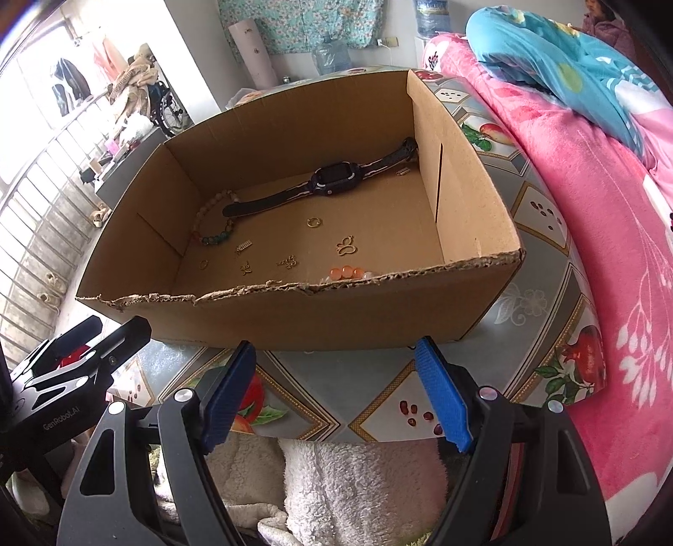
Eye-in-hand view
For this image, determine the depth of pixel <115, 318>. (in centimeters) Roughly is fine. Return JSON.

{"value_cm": 15}

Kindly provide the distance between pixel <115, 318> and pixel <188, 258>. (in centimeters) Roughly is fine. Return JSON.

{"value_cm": 14}

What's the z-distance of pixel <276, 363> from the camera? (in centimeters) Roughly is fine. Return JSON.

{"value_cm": 19}

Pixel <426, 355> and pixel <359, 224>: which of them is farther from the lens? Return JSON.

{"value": "pixel <359, 224>"}

